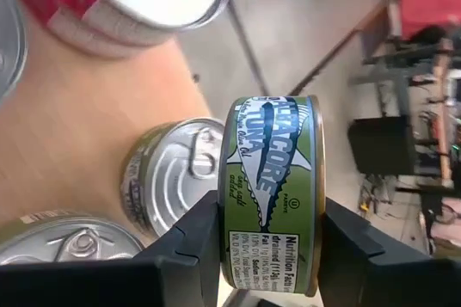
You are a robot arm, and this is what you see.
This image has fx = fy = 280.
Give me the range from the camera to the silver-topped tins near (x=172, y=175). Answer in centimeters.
Around 16.1 cm
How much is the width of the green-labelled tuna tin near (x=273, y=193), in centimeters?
Around 3.2 cm
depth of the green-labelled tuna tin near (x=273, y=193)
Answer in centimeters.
Around 8.2 cm
